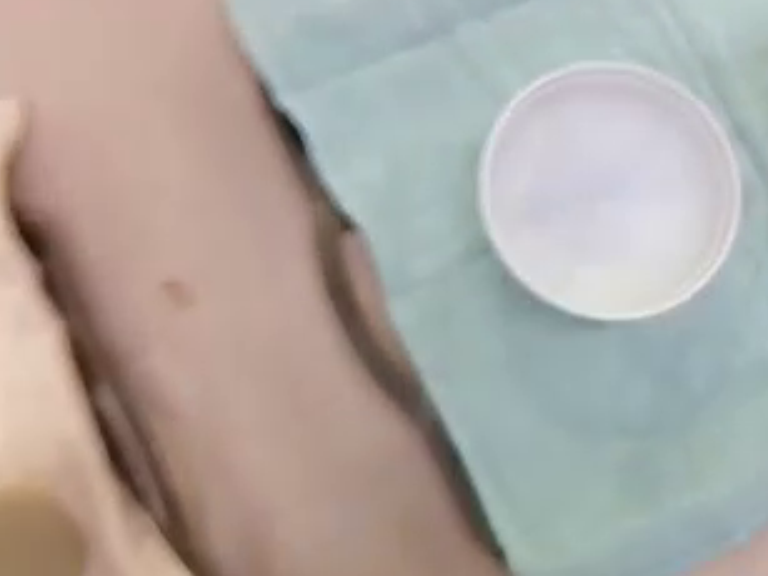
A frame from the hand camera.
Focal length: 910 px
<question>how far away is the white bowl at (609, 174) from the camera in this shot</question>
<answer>16.2 inches.</answer>
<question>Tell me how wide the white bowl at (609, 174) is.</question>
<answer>4.5 inches.</answer>
